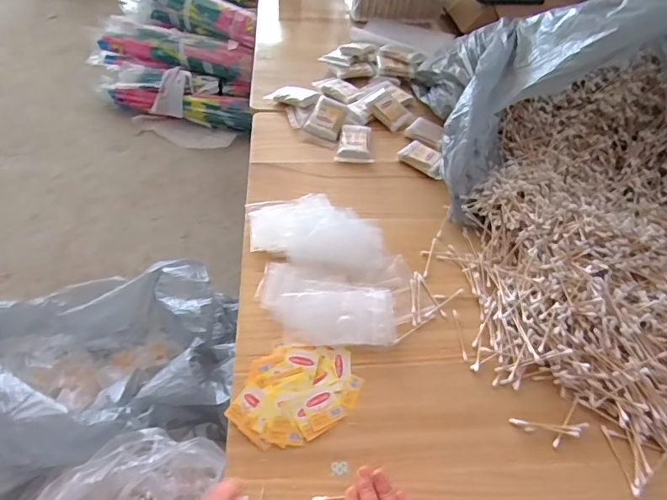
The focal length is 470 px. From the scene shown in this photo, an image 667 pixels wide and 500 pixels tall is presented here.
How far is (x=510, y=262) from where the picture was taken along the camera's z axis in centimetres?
61.3

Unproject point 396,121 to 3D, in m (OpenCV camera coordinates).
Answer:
(0.105, -0.215, 0.786)

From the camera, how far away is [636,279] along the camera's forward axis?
563 millimetres

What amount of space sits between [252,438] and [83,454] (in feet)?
1.48

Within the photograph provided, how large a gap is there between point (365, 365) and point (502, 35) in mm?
561

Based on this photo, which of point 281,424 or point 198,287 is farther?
point 198,287

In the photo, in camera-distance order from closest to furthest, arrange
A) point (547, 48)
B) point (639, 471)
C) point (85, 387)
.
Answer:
point (639, 471) → point (547, 48) → point (85, 387)

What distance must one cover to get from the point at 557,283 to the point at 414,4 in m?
0.74

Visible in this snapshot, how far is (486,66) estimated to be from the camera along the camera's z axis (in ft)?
2.30

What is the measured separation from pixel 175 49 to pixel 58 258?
75.9 centimetres

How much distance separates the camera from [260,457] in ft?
1.52

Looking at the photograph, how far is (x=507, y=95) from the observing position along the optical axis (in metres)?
0.71

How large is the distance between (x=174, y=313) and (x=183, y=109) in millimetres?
851

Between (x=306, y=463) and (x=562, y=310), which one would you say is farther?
(x=562, y=310)

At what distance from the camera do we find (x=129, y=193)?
138.4cm

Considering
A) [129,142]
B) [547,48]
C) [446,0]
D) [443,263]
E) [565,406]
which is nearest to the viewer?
[565,406]

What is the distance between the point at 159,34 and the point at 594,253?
4.875ft

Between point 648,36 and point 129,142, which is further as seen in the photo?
point 129,142

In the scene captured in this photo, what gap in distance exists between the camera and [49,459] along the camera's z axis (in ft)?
2.45

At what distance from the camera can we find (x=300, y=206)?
642mm

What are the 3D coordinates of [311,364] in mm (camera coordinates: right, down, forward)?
(-25, 129, 525)

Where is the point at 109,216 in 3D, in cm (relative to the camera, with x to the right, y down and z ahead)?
(-63.3, -9.4, 132.6)

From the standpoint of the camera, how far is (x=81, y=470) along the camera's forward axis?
2.185 ft
